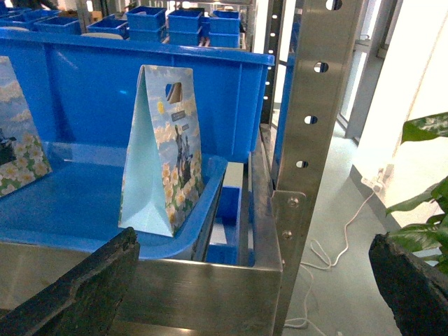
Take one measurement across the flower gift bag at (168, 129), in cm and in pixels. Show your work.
Real size ~ 16.2 cm
Endpoints: (158, 234), (174, 67)
Size in the image = sqrt((174 - 158)**2 + (234 - 67)**2) = 168 px
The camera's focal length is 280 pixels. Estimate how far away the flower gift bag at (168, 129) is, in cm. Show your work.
Distance = focal length * real size / size in the image = 280 * 16.2 / 168 = 27.0 cm
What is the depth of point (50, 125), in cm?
45.3
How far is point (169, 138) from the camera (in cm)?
26.3
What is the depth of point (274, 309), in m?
0.22
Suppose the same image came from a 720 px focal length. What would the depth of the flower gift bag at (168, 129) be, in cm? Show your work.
Distance = focal length * real size / size in the image = 720 * 16.2 / 168 = 69.4 cm
